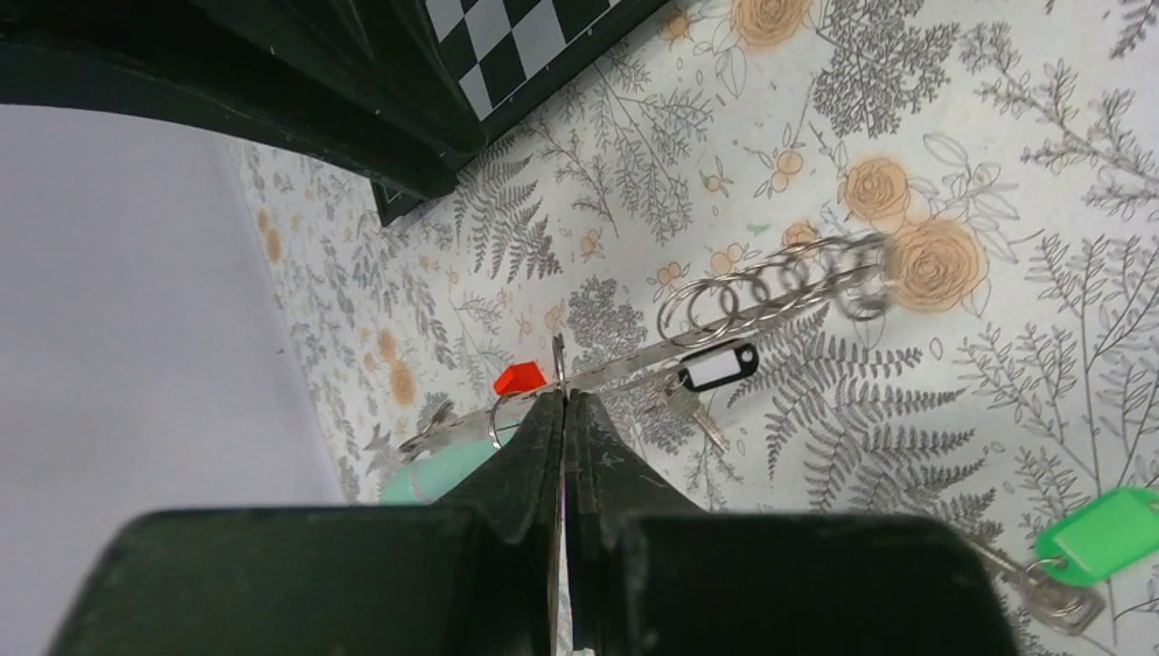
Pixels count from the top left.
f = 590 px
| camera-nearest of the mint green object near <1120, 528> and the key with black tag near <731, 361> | The mint green object. |
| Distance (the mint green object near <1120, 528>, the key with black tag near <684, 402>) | 190 mm. |
